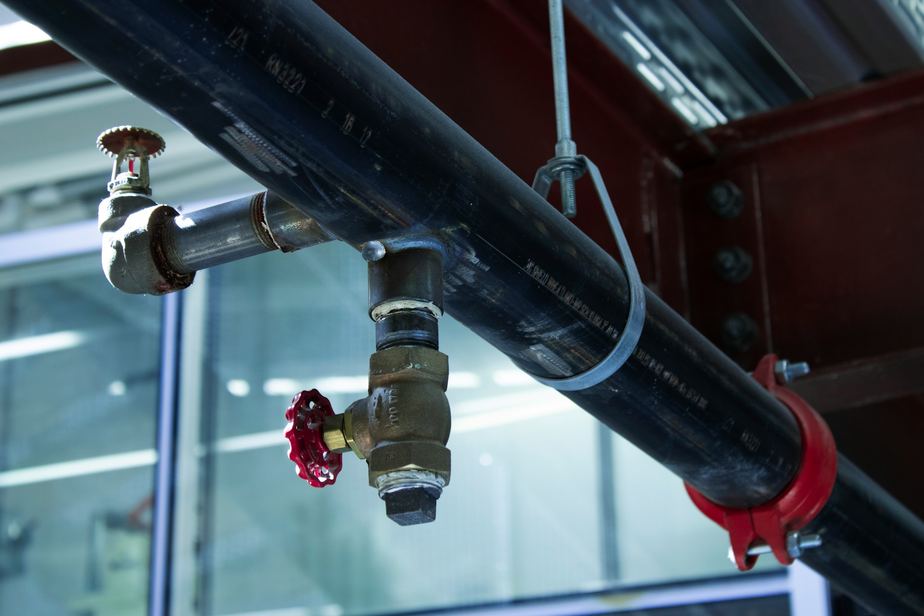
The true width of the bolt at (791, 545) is 20 mm.
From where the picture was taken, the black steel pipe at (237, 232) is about 1078 mm away.
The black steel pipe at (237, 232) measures 39 mm across.
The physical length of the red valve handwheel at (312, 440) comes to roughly 64 mm.
